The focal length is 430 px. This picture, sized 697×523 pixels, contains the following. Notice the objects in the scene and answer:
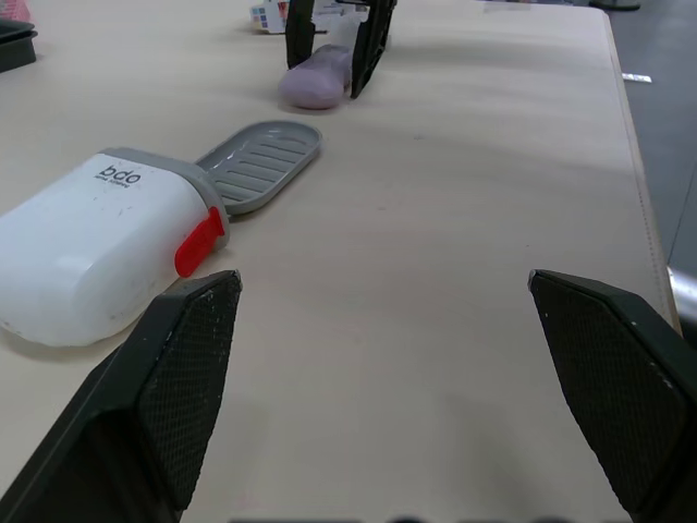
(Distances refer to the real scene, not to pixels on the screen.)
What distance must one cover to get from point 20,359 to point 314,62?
0.267 meters

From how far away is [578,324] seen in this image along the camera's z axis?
82 millimetres

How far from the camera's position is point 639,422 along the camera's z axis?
6.5 cm

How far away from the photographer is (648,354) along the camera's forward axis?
6.3 centimetres

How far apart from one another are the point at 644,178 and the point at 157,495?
29.6cm

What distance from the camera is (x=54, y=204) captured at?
174 millimetres

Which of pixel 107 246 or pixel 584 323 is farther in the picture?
pixel 107 246

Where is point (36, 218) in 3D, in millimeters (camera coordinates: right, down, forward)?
(-125, -18, 167)

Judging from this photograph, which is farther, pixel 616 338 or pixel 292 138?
pixel 292 138

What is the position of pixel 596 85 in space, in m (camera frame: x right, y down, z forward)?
(0.214, -0.154, 0.363)

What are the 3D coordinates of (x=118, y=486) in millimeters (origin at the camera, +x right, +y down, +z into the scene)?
(-31, 30, 57)

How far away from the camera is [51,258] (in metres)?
0.152

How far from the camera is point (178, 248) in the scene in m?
0.181

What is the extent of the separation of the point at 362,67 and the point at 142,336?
300mm

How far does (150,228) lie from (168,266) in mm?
17

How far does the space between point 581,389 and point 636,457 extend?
0.017m

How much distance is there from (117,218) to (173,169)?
3.7 cm

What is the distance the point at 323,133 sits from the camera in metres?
0.298

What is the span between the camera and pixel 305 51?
1.086 ft

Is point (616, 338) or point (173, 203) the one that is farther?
point (173, 203)

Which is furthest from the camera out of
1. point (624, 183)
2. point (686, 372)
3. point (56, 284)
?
point (624, 183)

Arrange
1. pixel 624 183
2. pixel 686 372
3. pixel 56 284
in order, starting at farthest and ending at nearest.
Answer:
1. pixel 624 183
2. pixel 56 284
3. pixel 686 372

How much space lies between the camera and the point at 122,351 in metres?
0.064
